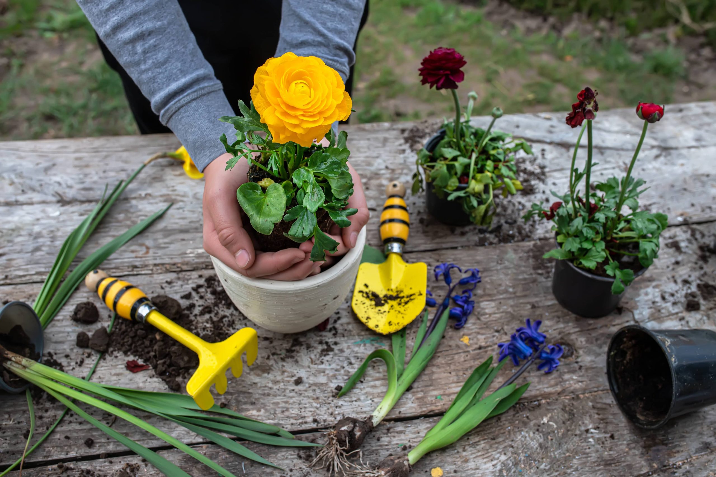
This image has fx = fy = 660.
**Question:** checking depth order, the textured white planter or the black nursery pot at column 444, row 204 nearer the camera?
**Answer:** The nearer to the camera, of the textured white planter and the black nursery pot at column 444, row 204, is the textured white planter.

**Question:** Find the depth of the potted plant in black pot at column 600, row 224.
**Answer:** Relative to the camera, the potted plant in black pot at column 600, row 224 sits at a depth of 688 mm.

**Question:** Which is further into the scene, the point at column 13, row 358 or the point at column 452, row 277?
**Answer:** Of the point at column 13, row 358 and the point at column 452, row 277, the one farther from the camera is the point at column 452, row 277.

